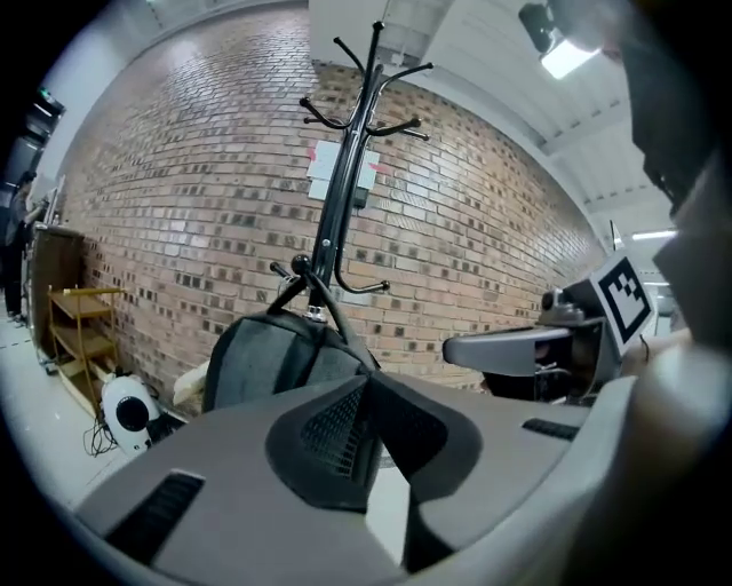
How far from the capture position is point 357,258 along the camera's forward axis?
69.6 centimetres

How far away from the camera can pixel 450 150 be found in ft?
2.490

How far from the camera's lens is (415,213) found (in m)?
0.736

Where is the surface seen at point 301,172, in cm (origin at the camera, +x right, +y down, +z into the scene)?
(-29.0, -51.9, 62.6)

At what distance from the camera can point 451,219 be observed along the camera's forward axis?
2.544ft

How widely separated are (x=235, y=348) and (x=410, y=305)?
67.7cm

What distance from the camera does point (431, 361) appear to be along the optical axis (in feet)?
2.607

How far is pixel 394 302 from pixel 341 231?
0.491 m

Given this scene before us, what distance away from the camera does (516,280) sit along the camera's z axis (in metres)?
0.897

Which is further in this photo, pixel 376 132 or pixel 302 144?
pixel 302 144

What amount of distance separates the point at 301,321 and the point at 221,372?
0.398ft

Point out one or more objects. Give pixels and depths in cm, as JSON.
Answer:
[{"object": "low hook", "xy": [300, 271], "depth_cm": 17.2}]

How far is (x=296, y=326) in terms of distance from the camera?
221 millimetres

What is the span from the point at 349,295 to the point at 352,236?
24.6 cm

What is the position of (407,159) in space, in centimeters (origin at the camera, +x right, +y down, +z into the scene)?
(19.0, -65.5, 71.4)

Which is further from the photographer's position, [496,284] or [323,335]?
[496,284]

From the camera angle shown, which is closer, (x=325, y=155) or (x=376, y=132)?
(x=376, y=132)

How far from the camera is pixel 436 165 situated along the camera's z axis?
0.746 meters
